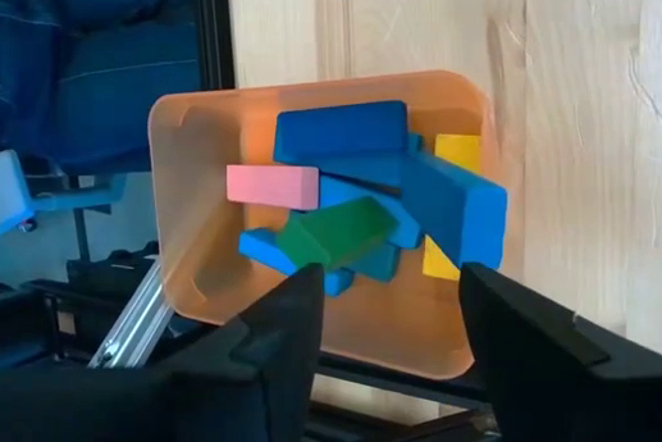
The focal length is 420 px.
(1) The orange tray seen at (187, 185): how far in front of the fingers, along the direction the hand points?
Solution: ~14.4 centimetres.
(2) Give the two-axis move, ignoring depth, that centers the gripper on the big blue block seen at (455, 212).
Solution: 2.2 centimetres right / 0.6 centimetres up.
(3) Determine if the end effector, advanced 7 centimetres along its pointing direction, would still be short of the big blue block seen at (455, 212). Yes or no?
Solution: No.
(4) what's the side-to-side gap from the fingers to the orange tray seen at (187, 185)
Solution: 11.4 centimetres left.
